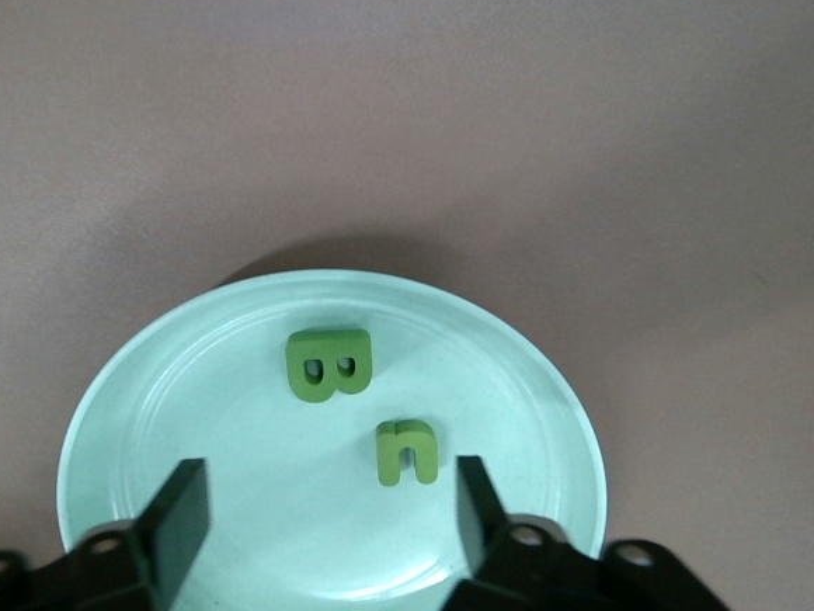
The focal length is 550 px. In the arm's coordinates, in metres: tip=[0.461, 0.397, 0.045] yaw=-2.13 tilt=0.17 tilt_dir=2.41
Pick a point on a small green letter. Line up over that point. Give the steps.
Small green letter: pixel (410, 434)
Spot straight below the gripper: (341, 398)
Offset right in the picture: about 0.026 m
Offset up in the picture: about -0.012 m
Picture right, in the arm's axes = (cos(yaw), sin(yaw)) = (cos(-2.13), sin(-2.13)) = (-0.531, -0.848)
Picture up, in the arm's axes = (-sin(yaw), cos(yaw)) = (0.848, -0.531)
Move = offset right * picture right + offset up * picture up = 0.026 * (-0.531, -0.848) + (-0.012) * (0.848, -0.531) = (-0.024, -0.016) m
Goal = tip + move = (0.461, 0.397) + (-0.024, -0.016) = (0.437, 0.381) m
Distance to move = sqrt((-0.024)^2 + (-0.016)^2) = 0.029 m
Lined up already (within 0.02 m)? 0.029 >= 0.02, so no
